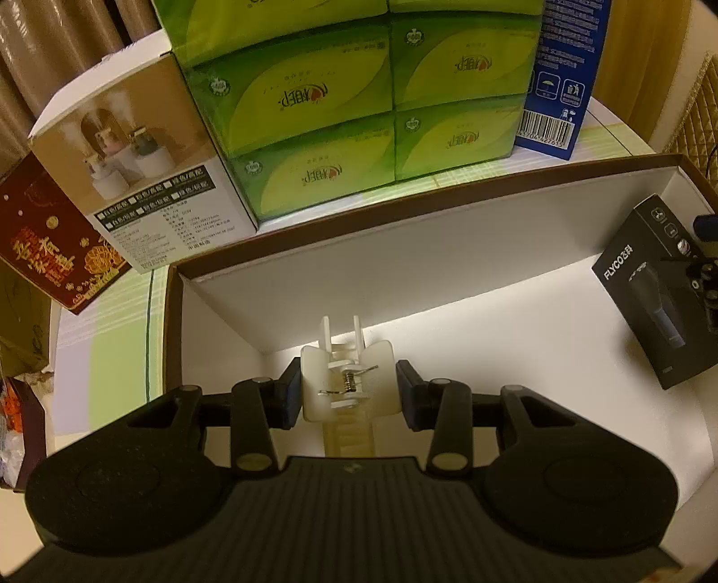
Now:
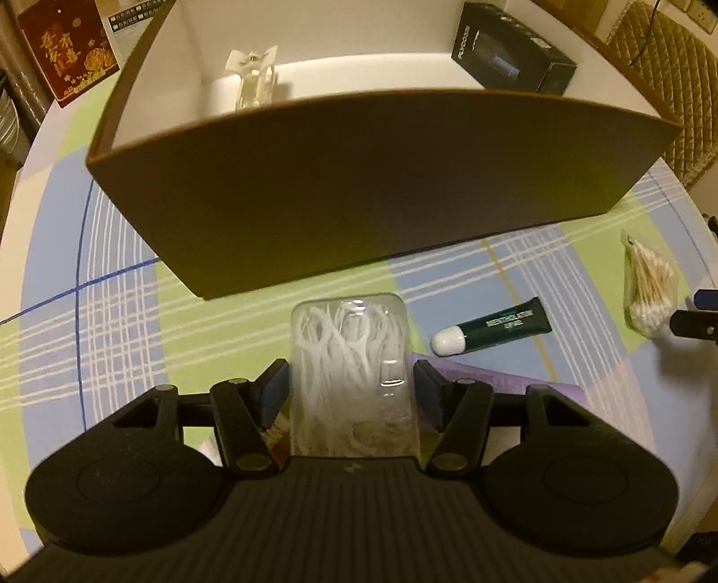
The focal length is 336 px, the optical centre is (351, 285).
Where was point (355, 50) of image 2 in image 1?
[479, 290]
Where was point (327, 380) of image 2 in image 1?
out of view
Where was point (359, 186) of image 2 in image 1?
out of view
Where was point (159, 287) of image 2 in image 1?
out of view
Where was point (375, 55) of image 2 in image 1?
[503, 289]
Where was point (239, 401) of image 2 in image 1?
on the gripper
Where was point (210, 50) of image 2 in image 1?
[264, 328]
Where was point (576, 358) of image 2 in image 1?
out of view
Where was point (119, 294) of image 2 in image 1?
out of view
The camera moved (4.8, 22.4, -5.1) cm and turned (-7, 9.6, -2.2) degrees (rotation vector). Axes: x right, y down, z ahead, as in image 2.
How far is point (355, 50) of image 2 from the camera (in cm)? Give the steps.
Same point in image 1: (479, 290)
Lens distortion: too large to triangulate
Depth: about 28.7 cm
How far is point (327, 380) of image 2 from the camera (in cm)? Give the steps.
Same point in image 1: out of view, so can't triangulate
Depth: about 13.9 cm
